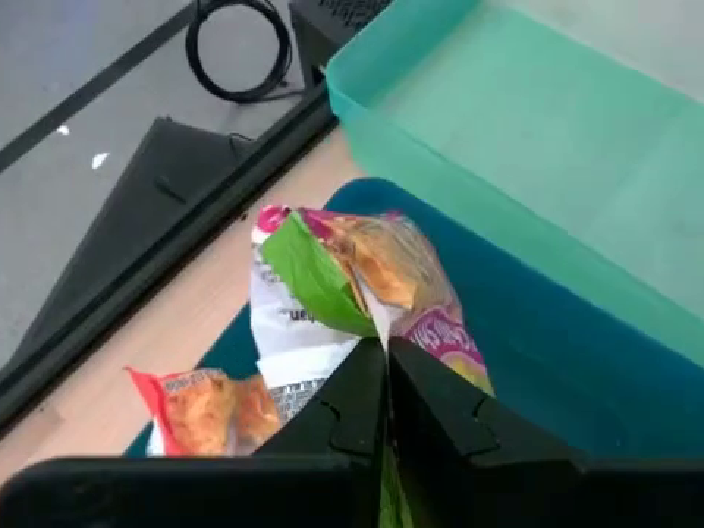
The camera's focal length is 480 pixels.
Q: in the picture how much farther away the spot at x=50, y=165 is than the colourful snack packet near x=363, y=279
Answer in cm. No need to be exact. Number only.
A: 125
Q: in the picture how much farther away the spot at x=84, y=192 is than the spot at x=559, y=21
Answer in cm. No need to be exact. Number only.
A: 100
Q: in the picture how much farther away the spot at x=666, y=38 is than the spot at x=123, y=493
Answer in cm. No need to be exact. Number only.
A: 26
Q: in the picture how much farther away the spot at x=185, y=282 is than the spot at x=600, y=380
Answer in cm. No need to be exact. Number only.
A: 4
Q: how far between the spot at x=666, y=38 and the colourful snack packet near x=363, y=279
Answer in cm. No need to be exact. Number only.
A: 30
